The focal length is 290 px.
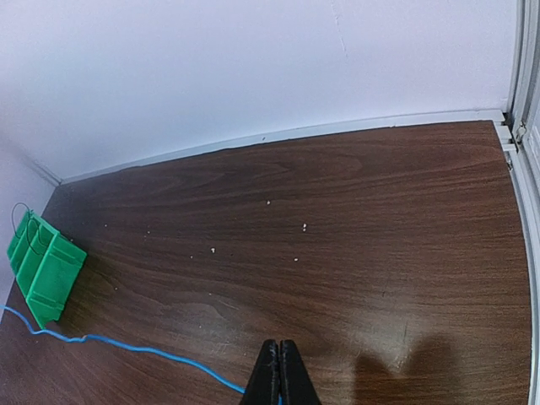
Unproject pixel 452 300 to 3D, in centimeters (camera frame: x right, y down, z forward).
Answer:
(14.5, 8.1, 19.2)

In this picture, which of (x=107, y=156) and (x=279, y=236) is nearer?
(x=279, y=236)

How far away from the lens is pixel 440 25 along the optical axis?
0.716 ft

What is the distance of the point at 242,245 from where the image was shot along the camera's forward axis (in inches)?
12.34

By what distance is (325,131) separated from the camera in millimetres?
358

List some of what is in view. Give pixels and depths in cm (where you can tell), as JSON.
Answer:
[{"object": "blue cable", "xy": [125, 346]}, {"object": "bin", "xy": [42, 266], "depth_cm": 36.6}]

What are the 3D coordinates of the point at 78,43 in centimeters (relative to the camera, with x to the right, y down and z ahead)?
(-30.1, -24.2, 32.2)

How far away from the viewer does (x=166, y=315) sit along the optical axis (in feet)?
0.998

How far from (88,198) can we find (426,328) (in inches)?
26.79

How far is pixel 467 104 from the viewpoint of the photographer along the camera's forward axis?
284 mm

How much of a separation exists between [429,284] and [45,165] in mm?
1063

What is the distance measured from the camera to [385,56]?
27.1 cm

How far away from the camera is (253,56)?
313mm

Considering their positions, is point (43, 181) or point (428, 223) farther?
point (43, 181)

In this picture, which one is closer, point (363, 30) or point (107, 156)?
point (363, 30)

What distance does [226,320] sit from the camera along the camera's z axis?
0.271 metres

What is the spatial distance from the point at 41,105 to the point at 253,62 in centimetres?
51.6

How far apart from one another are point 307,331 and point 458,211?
17.6cm
